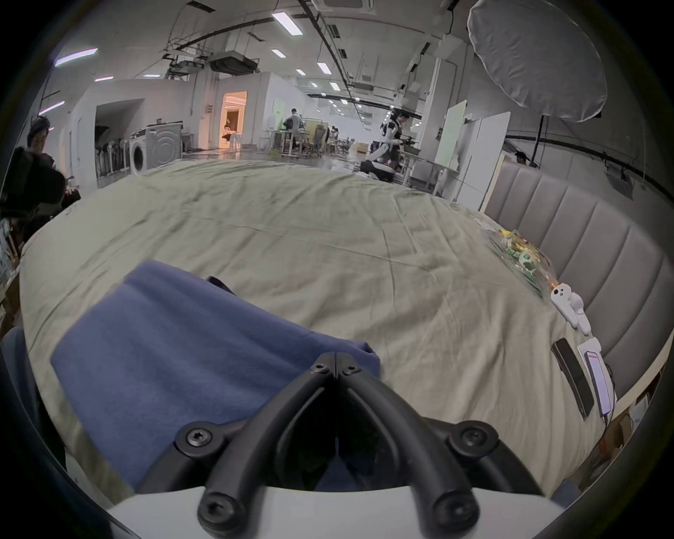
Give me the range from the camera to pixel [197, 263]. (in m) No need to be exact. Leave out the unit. 0.20
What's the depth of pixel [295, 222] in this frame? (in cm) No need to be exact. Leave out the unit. 34
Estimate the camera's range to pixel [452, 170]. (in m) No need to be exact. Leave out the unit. 2.96
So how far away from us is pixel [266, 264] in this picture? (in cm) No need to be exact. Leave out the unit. 23
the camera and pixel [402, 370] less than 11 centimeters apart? Nope.
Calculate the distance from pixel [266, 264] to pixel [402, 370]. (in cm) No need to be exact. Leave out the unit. 19
